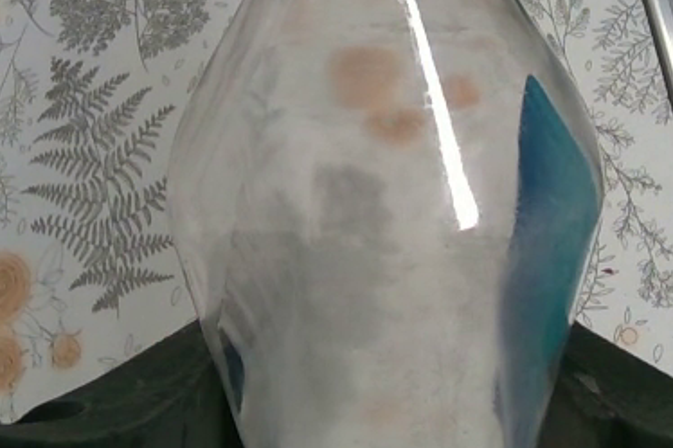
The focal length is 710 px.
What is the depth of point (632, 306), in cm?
32.6
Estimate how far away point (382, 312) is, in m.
0.077
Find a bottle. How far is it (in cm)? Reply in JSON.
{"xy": [378, 265], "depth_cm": 7.5}
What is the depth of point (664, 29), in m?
0.353
